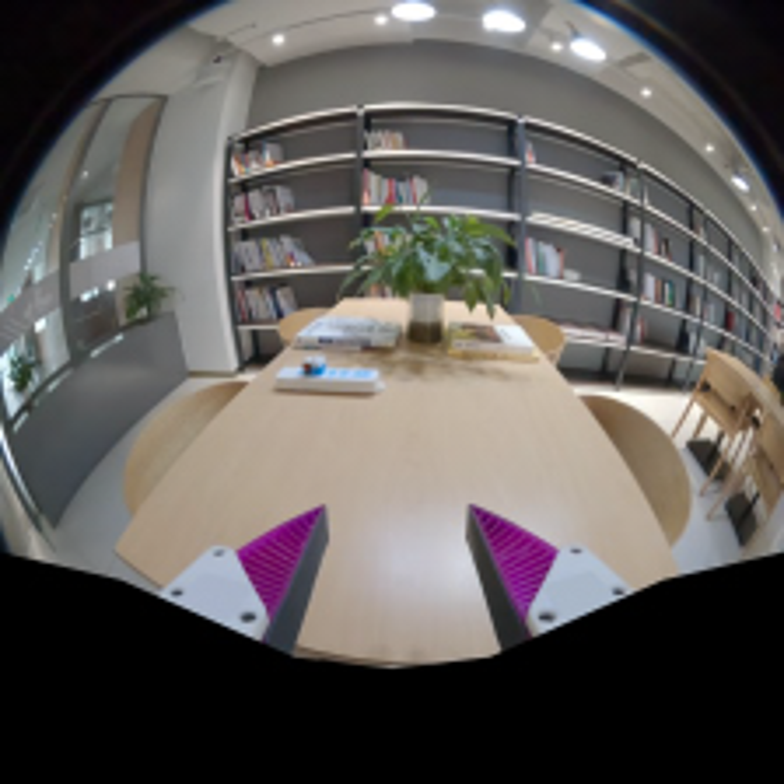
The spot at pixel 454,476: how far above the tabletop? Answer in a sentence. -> It's 0.0 cm up.
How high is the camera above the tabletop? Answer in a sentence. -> It's 27.3 cm up.
